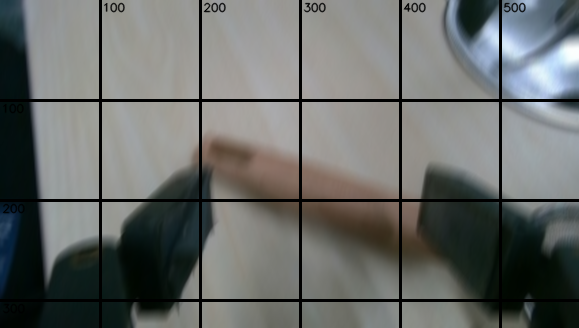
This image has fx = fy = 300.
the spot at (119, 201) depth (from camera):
135 mm
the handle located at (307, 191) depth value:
129 mm
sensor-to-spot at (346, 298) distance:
126 mm
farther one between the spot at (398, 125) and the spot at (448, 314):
the spot at (398, 125)
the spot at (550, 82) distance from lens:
191 mm
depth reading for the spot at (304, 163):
137 mm
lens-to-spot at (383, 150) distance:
161 mm
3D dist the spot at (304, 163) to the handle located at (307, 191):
15 mm
